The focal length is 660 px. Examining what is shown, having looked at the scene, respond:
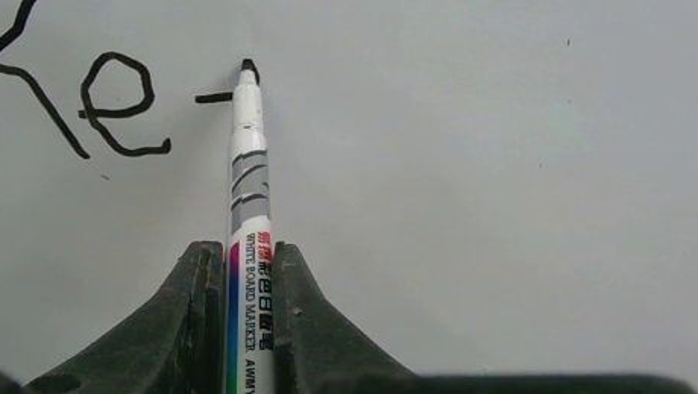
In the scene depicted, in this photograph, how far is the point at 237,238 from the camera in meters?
0.14

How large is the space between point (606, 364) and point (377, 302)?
0.379ft

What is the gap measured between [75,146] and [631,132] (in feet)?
0.60

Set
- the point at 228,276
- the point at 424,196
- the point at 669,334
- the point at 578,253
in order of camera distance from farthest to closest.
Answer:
the point at 669,334
the point at 578,253
the point at 424,196
the point at 228,276

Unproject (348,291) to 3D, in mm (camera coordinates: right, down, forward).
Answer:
(-1, 36, 255)

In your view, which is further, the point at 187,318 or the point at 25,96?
the point at 25,96

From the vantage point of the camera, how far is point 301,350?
3.33 inches

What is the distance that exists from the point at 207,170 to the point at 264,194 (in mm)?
65

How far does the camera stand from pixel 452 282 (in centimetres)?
26.1

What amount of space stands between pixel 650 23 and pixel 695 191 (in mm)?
75

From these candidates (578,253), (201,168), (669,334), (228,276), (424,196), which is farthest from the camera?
(669,334)

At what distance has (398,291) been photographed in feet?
0.85

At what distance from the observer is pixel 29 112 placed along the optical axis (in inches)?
7.51

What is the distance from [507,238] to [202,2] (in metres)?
0.14

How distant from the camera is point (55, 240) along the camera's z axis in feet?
0.72

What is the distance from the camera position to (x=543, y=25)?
202 mm

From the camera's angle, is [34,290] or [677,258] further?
[677,258]

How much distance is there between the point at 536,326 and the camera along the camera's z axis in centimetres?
28.4

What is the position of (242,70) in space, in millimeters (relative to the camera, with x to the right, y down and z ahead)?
(-32, -38, 192)

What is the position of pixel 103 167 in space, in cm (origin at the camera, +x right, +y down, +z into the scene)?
(-8.0, -1.0, 20.6)

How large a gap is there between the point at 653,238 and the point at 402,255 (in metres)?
0.10

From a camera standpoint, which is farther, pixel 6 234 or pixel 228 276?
pixel 6 234

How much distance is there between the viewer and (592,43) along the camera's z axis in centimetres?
20.9
